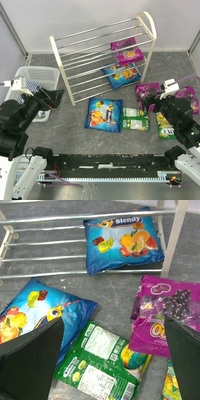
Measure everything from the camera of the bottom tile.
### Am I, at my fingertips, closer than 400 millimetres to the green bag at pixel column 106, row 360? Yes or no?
Yes.

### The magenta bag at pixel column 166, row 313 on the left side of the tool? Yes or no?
No.

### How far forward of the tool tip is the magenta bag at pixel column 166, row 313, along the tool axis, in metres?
0.120 metres.

